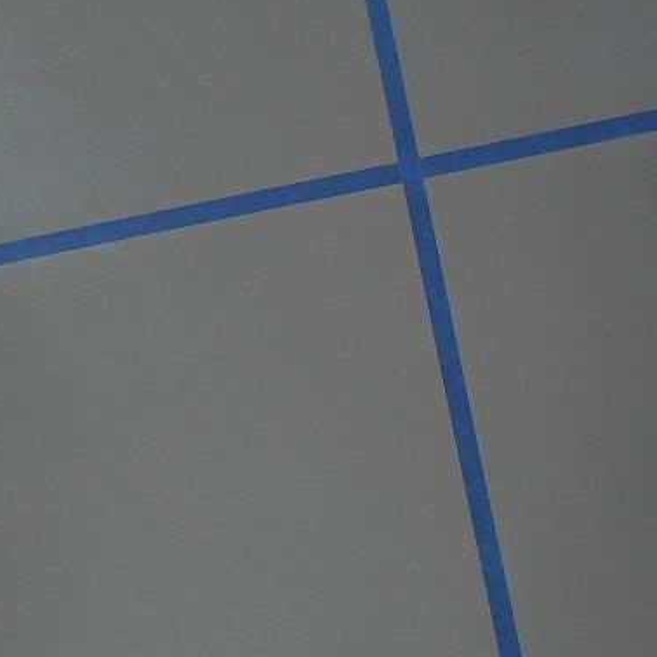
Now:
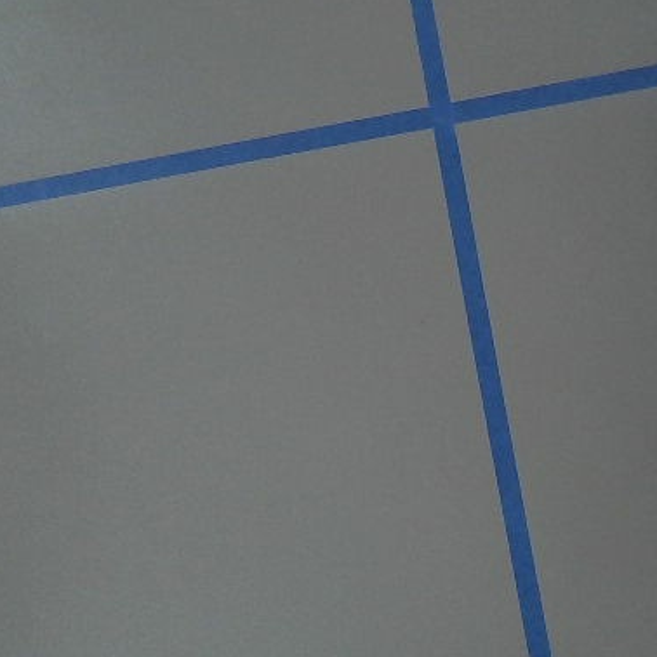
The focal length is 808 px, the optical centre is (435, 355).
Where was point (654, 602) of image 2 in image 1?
[630, 644]
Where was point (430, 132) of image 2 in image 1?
[399, 187]
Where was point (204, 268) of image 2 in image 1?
[181, 324]
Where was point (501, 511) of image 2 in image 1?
[477, 558]
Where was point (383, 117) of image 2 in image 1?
[354, 173]
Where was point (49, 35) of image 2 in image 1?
[27, 100]
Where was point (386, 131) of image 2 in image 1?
[358, 186]
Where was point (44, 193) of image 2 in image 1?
[24, 254]
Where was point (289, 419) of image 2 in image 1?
[267, 471]
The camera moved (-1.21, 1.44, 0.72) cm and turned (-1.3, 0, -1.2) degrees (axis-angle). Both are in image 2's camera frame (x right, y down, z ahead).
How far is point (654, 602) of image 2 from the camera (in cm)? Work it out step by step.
Same point in image 1: (630, 644)
Lens distortion: small
Without the rotation = (630, 644) rotated by (1.3, 0, 1.2) degrees = (623, 627)
Disparity in x = 623 - 654 = -31 px
Pixels from centre = 623 - 435 = 188 px
Depth = (focal length * move right - pixels from centre * move ahead) / disparity = (808 * (-1.21) - 188 * 0.72) / (-31) = (-977.68 - 135.36) / (-31) = -1113.04 / (-31) = 35.9 cm
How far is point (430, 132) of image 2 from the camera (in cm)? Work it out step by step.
Same point in image 1: (399, 187)
Lens distortion: small
Without the rotation = (399, 187) rotated by (1.3, 0, 1.2) degrees = (403, 167)
Disparity in y = 167 - 132 = 35 px
Pixels from centre = 167 - 355 = -188 px
Depth = (focal length * move down - pixels from centre * move ahead) / disparity = (808 * 1.44 - (-188) * 0.72) / 35 = (1163.52 - (-135.36)) / 35 = 1298.88 / 35 = 37.1 cm
